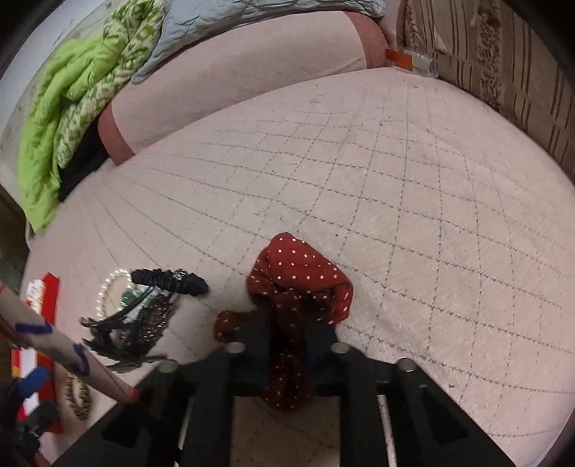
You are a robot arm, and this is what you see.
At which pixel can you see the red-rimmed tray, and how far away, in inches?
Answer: Can't see any red-rimmed tray.
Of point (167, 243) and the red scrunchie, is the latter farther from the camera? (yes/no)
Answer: No.
